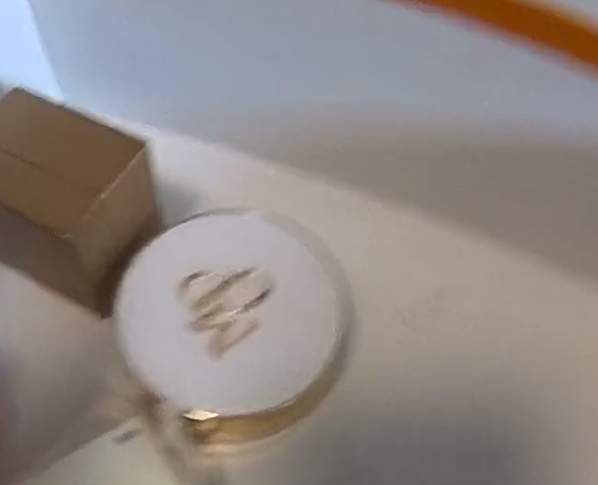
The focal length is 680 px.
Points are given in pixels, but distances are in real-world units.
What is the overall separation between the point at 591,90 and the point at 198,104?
0.503 feet

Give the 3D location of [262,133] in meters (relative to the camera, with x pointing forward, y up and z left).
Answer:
(0.282, 0.045, 0.014)

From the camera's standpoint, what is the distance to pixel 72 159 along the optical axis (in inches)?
8.65

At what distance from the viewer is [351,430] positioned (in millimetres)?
232

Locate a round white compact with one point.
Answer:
(236, 310)

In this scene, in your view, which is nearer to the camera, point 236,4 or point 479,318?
point 236,4

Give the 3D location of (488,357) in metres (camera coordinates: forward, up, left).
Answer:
(0.251, -0.040, -0.072)

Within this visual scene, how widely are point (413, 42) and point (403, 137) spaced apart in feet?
0.15

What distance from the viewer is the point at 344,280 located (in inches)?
10.34

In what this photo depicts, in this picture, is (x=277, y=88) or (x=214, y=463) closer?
(x=214, y=463)

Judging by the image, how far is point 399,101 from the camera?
0.793 ft

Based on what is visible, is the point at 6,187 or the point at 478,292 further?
the point at 478,292

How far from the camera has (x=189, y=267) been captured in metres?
0.23

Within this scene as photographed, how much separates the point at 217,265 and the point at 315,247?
3.4 centimetres

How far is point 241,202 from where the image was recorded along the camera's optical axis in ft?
0.91

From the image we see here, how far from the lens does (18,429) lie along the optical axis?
8.69 inches

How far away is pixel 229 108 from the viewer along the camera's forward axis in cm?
27.6

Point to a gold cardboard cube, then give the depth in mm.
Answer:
[51, 190], 214 mm

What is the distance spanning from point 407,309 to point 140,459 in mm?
115
